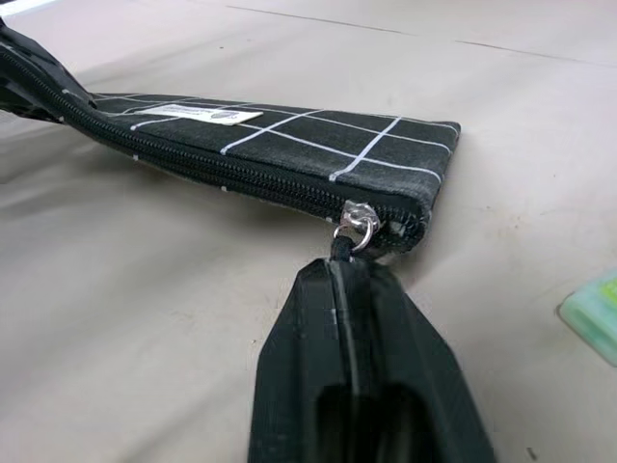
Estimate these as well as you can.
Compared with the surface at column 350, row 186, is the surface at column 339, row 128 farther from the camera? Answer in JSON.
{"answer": true}
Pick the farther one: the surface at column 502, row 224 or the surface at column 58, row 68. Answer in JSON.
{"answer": "surface at column 58, row 68"}
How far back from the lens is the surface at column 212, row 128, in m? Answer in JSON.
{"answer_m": 0.142}
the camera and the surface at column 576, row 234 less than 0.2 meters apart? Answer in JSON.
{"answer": true}
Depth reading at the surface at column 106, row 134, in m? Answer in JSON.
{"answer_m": 0.137}
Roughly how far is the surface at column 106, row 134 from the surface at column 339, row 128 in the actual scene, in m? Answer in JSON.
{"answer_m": 0.087}
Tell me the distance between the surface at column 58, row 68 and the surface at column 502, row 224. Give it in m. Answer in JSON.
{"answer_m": 0.212}
